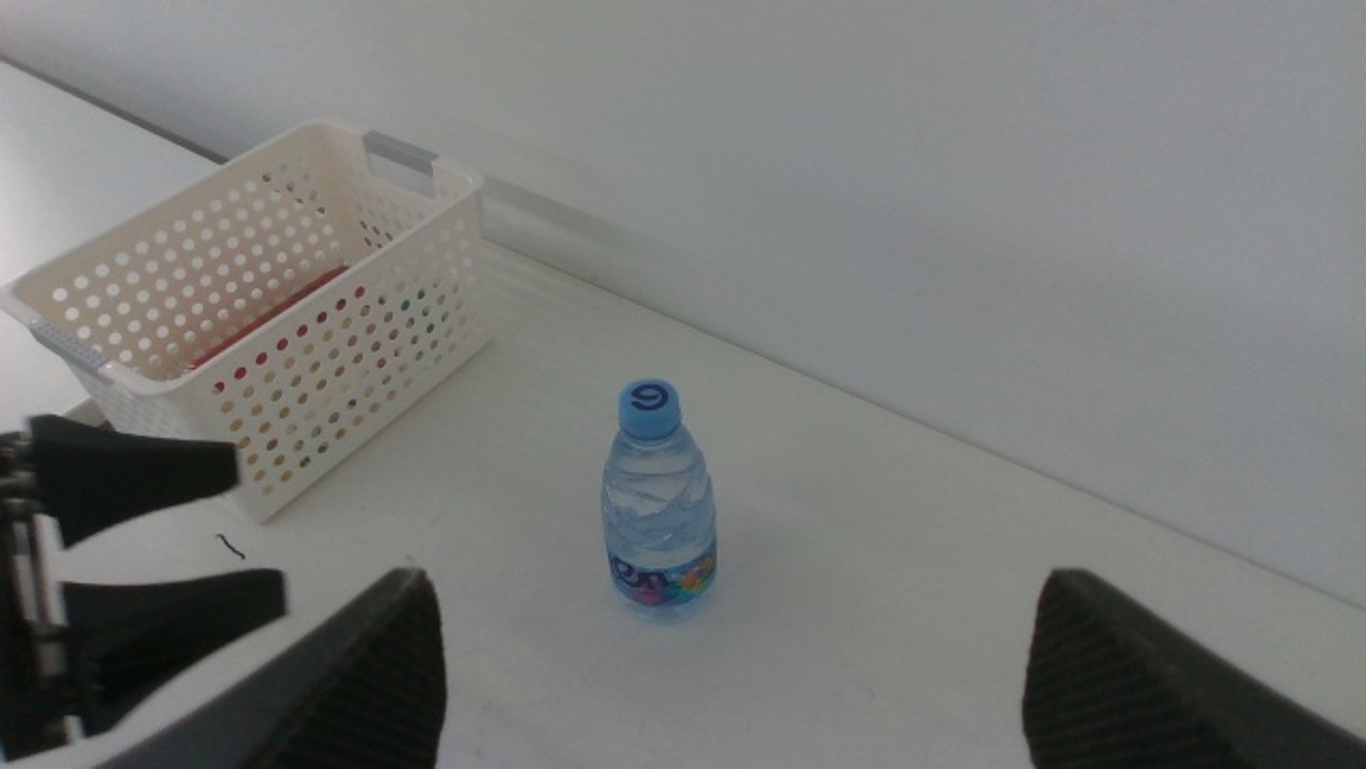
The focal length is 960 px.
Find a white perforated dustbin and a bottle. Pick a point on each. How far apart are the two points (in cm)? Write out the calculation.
White perforated dustbin: pixel (321, 321), depth ≈ 60.8 cm
Bottle: pixel (664, 507), depth ≈ 50.6 cm
Offset across the image ≈ 24.1 cm
Depth offset = 60.8 − 50.6 = 10.2 cm
Distance = √(offset across the image² + depth offset²) = √(24.1² + 10.2²) = 26.2 cm
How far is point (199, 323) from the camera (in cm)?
73.3
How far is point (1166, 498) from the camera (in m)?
0.60
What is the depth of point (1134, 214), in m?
0.50
